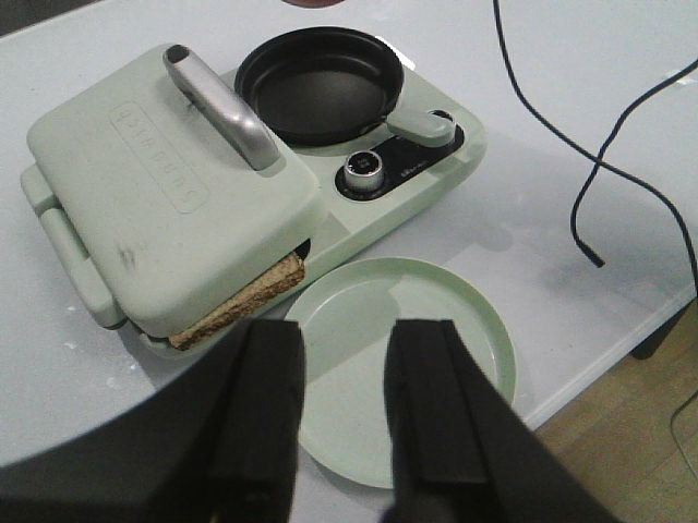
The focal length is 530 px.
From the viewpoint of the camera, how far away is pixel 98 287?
380 mm

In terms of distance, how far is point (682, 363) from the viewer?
124.2 cm

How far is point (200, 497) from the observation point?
0.226 feet

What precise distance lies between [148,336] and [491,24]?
0.565 metres

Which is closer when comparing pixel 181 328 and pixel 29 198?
pixel 181 328

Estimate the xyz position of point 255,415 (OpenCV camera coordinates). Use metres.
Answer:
(-0.014, 0.027, 0.081)

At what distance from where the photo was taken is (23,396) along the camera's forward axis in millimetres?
430

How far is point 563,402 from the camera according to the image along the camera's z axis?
16.06 inches

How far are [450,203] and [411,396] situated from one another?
448 mm

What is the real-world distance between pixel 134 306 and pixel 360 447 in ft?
0.609

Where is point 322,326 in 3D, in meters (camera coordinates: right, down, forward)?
(-0.023, 0.074, 0.444)

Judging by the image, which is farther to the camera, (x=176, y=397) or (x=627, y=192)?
(x=627, y=192)

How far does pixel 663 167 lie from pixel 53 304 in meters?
0.592

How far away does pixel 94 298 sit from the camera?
37.6 cm

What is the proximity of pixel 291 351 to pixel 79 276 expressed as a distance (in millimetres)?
343

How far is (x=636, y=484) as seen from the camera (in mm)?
1098

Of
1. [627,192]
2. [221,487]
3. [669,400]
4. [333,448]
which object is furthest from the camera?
[669,400]

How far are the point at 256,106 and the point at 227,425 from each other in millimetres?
486

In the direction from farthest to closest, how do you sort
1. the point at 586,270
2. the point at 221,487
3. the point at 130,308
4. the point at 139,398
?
the point at 586,270 > the point at 139,398 > the point at 130,308 > the point at 221,487

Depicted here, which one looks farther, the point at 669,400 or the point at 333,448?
the point at 669,400

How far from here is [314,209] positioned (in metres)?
0.391

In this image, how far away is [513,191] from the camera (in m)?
0.529

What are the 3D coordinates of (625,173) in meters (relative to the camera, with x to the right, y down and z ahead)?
(0.272, -0.063, 0.533)
